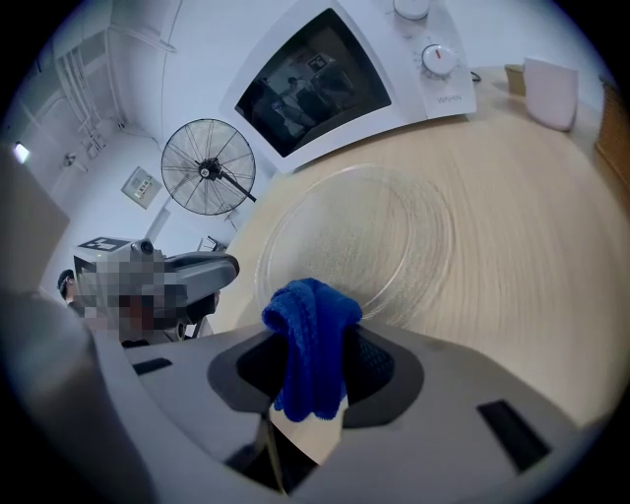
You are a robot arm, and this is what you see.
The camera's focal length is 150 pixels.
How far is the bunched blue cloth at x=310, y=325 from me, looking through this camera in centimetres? 7.9
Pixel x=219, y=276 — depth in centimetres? 12.2
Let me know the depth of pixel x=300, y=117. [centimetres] 23.3
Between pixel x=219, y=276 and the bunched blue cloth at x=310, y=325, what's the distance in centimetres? 9.9
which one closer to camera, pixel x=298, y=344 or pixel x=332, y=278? pixel x=298, y=344
